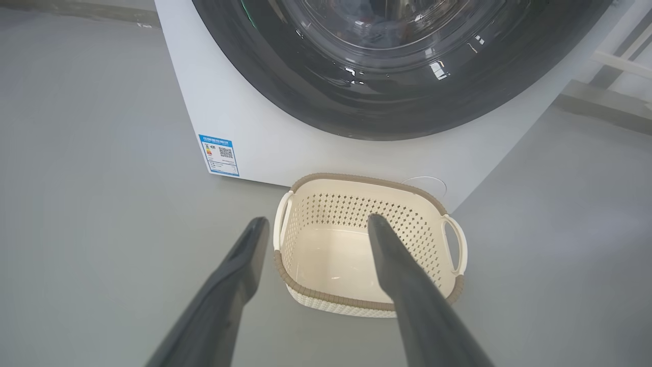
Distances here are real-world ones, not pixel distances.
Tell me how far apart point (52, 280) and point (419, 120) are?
631 mm

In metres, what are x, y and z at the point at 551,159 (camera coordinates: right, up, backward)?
(0.744, 0.064, -0.788)

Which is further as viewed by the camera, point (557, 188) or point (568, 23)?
point (557, 188)

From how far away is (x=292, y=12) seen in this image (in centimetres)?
30.9

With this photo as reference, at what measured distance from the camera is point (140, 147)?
58.6cm

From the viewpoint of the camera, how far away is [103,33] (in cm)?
85.7

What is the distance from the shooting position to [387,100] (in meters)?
0.329

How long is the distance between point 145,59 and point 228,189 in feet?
2.098

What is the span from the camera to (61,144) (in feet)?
1.822

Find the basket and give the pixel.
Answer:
(356, 300)

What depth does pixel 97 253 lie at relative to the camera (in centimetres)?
42.5

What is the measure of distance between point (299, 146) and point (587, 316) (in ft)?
2.164

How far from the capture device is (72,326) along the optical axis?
35.2 cm

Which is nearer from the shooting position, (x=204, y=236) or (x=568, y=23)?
(x=568, y=23)

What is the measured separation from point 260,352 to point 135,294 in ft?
0.734

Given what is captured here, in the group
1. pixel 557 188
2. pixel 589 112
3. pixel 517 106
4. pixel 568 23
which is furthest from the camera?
pixel 589 112

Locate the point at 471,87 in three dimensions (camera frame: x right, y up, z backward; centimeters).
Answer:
(18.1, 11.2, -29.9)

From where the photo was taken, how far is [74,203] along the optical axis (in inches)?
18.70

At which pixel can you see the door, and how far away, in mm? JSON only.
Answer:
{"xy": [386, 102], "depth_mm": 330}
